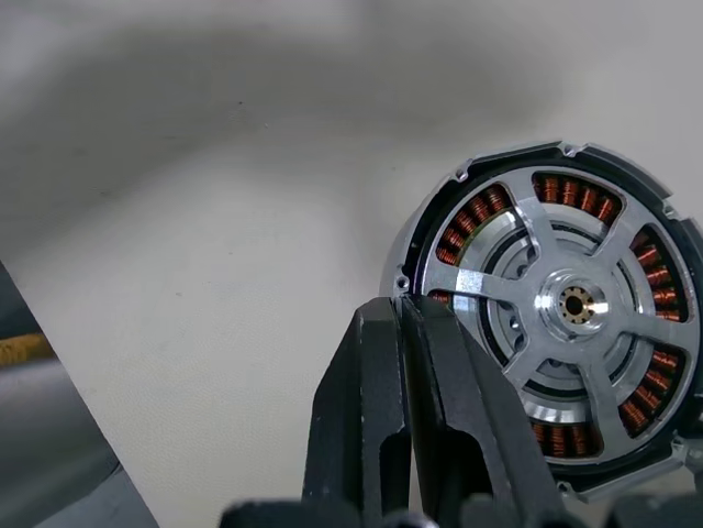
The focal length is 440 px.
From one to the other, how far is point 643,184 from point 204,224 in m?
0.129

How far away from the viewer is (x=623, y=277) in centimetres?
10.6

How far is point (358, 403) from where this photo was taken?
0.065m

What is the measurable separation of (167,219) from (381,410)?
0.112 meters

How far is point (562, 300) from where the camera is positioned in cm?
10.2

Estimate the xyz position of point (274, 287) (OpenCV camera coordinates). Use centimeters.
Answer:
(-2.4, 0.7, 14.1)

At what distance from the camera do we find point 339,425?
62 mm

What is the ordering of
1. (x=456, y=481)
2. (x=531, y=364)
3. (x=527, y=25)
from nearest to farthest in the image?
(x=456, y=481) → (x=531, y=364) → (x=527, y=25)

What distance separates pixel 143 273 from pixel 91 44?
0.097 metres

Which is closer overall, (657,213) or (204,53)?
(657,213)

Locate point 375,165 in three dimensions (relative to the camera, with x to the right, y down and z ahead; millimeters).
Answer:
(10, -36, 157)

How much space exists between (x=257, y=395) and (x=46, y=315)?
0.232 ft

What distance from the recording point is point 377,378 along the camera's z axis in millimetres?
67

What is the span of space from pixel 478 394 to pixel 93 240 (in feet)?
0.431

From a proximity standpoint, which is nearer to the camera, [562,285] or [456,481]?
[456,481]

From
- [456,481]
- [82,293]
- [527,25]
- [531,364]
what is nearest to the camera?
[456,481]

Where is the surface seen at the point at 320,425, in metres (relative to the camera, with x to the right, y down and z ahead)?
(-0.004, 0.023, 0.063)

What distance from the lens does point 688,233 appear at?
10.6cm

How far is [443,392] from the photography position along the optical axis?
0.211 ft

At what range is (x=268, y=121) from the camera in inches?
6.28

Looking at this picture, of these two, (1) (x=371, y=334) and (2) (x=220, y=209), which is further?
(2) (x=220, y=209)

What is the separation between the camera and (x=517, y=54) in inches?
6.70

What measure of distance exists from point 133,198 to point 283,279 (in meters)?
0.059
